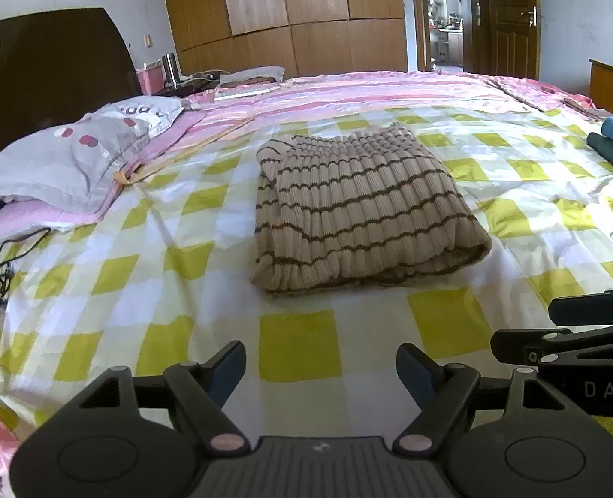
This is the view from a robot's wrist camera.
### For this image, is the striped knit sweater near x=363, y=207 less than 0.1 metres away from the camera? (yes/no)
No.

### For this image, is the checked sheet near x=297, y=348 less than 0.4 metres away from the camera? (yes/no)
Yes.

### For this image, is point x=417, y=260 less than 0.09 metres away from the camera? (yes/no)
No.

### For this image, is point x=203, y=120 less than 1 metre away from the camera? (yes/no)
Yes.

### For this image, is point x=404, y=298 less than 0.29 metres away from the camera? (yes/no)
Yes.

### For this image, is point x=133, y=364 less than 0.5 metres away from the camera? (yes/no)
Yes.

